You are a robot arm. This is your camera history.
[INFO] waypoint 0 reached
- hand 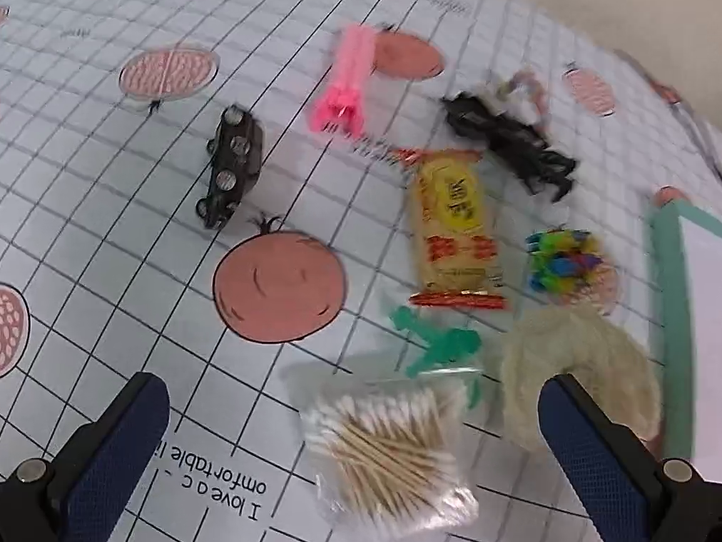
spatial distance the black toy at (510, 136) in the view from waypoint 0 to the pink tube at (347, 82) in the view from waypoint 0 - 116 millimetres
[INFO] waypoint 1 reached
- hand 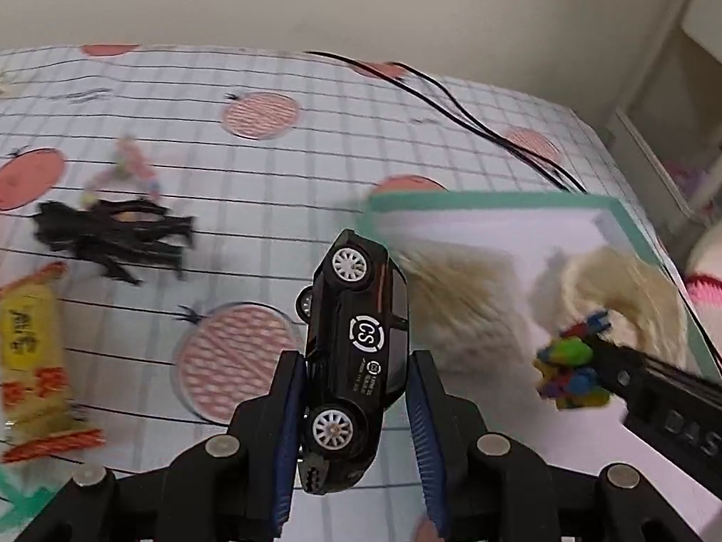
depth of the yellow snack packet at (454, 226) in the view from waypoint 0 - 235 millimetres
